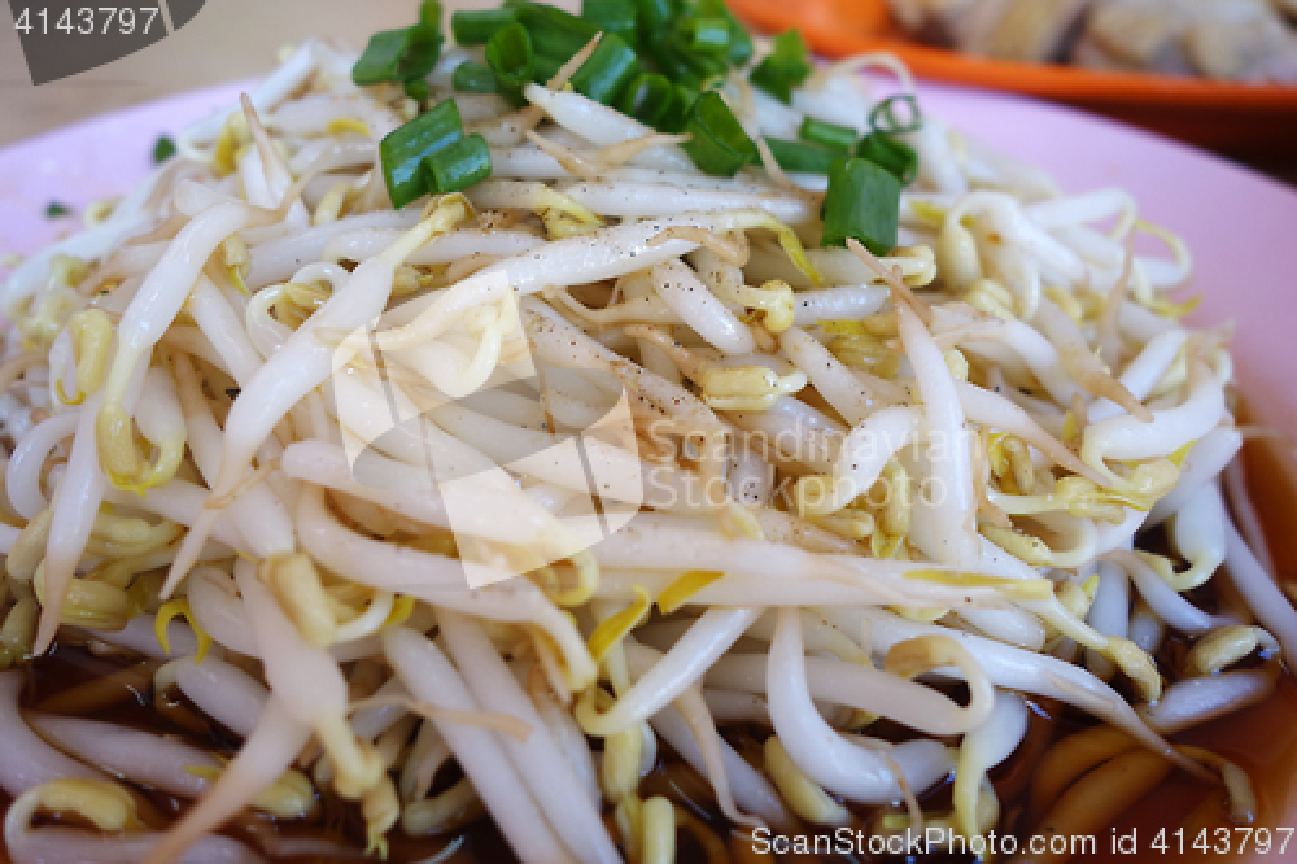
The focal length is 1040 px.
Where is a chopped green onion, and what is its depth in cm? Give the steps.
Location: (416, 151)
Edge pixels: (387, 193), (452, 99)
Span in the image = √((452 - 387)² + (193 - 99)²) = 114 px
Physical span ≈ 1.1 cm
Distance = focal length × physical span / span in the image = 1040 × 1.1 / 114 = 10.0 cm
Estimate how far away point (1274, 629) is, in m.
0.105
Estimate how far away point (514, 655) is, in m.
0.085
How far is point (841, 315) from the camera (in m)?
0.101
